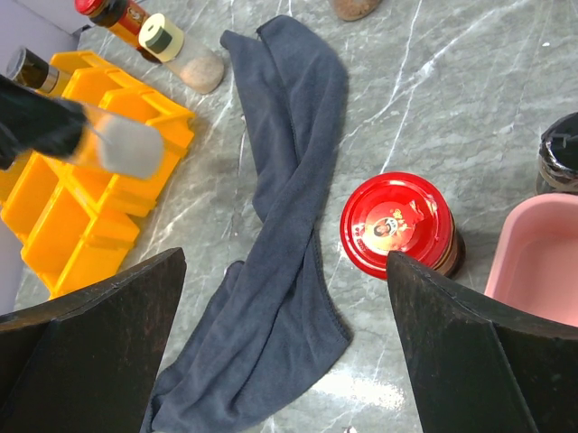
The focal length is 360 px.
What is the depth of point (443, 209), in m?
0.20
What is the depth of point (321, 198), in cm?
38.5
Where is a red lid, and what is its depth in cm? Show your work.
Position in the image: (396, 212)
Opposite edges: (341, 238), (448, 209)
Size in pixels = √((448 - 341)² + (238 - 209)²) = 111 px
Real size ≈ 6.4 cm
Distance from the camera = focal length × real size / size in pixels = 360 × 6.4 / 111 = 20.8 cm
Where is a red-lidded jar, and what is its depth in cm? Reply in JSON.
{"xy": [123, 17], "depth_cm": 51.3}
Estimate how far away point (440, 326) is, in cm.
9.2
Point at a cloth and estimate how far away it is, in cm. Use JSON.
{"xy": [269, 334], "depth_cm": 37.6}
